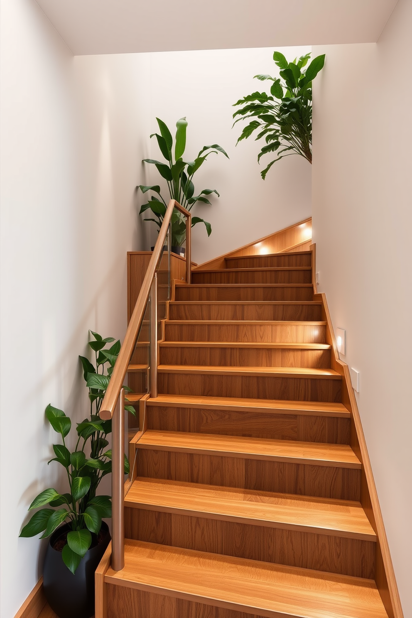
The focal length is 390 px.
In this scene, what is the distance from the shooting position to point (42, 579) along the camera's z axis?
1.80 m

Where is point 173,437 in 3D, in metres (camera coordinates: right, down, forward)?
(-0.18, 0.71, 2.13)

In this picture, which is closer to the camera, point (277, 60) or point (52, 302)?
point (52, 302)

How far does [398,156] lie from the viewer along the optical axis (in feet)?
4.75

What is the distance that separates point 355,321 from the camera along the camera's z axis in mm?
2049

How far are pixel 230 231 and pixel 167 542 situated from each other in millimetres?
3624

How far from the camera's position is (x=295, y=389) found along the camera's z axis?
7.59 ft

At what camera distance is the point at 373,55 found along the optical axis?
5.79 feet

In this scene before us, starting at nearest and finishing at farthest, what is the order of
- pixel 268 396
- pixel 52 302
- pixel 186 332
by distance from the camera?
pixel 52 302 < pixel 268 396 < pixel 186 332

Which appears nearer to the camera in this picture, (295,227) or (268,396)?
(268,396)

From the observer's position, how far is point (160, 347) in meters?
2.71

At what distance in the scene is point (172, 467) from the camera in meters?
2.02

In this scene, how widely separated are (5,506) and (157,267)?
158 cm

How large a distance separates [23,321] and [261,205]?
361cm

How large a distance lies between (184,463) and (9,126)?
1722mm

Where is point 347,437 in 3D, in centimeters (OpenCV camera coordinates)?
(75, 68, 206)

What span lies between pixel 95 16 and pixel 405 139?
1431 millimetres

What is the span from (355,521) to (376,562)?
6.2 inches

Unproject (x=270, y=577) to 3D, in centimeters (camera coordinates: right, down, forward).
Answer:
(26, 109, 158)

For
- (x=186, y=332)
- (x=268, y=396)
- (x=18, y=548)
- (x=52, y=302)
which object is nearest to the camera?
(x=18, y=548)

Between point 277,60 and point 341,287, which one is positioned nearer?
point 341,287

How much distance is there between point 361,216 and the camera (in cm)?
193

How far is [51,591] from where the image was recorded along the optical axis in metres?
1.68
